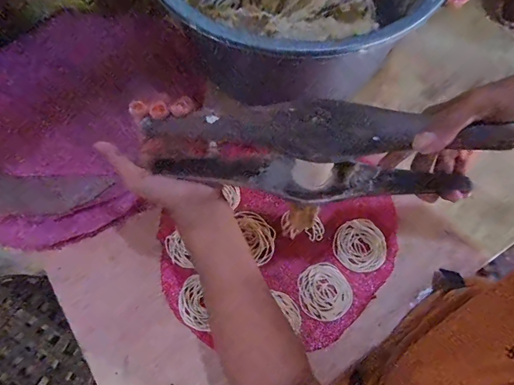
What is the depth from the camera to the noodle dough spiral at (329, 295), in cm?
46.0
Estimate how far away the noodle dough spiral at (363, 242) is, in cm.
48.6
